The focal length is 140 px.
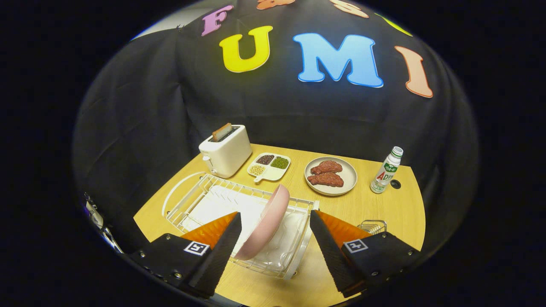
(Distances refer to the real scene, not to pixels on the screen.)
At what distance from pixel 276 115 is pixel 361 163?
1.578 ft

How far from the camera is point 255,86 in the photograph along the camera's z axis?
573mm

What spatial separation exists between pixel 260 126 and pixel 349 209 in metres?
0.60

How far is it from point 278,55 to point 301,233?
753 mm

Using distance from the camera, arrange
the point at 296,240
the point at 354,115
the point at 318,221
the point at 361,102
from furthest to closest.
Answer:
1. the point at 354,115
2. the point at 361,102
3. the point at 296,240
4. the point at 318,221

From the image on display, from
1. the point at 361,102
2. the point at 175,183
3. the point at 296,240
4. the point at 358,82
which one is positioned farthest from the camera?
the point at 175,183

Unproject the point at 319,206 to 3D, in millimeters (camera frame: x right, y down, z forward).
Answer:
(137, 174, 414)

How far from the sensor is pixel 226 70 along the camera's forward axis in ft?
1.78

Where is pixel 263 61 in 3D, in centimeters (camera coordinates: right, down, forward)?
(-6.2, -50.2, 47.8)

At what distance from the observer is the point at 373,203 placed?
1.252 feet

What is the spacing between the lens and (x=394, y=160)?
32.2 centimetres

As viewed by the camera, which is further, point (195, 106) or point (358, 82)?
point (195, 106)

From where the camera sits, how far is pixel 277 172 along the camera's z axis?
555 mm

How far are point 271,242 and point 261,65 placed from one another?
2.516ft

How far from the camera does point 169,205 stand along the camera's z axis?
1.445 feet

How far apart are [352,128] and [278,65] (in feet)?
1.51

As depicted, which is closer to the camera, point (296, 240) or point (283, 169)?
point (296, 240)

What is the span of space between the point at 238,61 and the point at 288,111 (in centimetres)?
39.4

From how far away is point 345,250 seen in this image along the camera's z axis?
63mm

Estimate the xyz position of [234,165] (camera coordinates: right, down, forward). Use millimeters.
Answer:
(-180, 32, 569)

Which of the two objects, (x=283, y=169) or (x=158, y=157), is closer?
(x=283, y=169)

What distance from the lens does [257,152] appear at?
2.381 ft

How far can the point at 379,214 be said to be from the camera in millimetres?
338
